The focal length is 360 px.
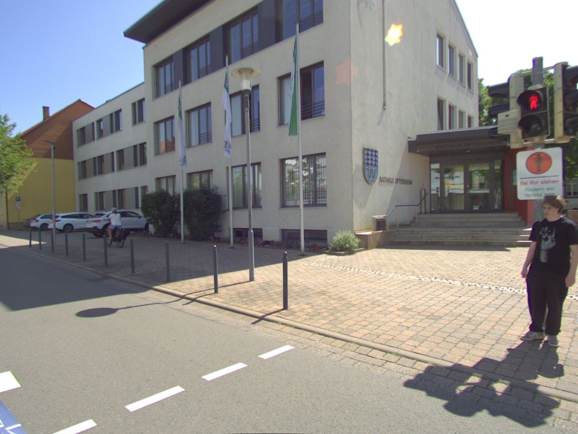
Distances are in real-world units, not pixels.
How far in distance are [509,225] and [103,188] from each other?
1233 inches

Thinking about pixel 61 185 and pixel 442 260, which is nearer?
pixel 442 260

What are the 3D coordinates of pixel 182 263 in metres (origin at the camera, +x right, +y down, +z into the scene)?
(-3.23, 1.39, 10.79)

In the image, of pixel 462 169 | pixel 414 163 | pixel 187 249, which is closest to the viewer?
pixel 187 249

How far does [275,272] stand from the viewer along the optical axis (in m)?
9.15

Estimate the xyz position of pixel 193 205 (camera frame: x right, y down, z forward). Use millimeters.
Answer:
(-4207, -465, 15618)

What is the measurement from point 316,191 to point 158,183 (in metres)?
11.8

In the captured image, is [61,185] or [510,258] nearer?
[510,258]

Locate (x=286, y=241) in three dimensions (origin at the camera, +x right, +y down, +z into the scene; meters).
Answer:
(-0.11, 0.96, 14.76)

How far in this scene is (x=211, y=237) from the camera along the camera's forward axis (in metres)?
16.4

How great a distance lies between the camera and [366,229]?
13.2 metres

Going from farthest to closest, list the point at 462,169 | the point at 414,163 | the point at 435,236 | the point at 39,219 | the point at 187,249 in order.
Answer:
the point at 39,219
the point at 462,169
the point at 414,163
the point at 187,249
the point at 435,236

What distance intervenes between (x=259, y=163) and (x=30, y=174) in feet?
101

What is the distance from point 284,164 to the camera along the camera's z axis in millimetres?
14962

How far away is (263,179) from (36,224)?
24.8 m

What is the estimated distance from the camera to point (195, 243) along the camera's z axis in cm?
1607

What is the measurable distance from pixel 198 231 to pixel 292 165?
17.2 feet

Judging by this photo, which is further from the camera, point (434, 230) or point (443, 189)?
point (443, 189)

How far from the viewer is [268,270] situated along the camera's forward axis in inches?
368

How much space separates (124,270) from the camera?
9808mm

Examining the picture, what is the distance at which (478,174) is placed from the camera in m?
17.2

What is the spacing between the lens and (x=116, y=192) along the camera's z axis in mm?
30571

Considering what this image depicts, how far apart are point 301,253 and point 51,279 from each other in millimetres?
7201
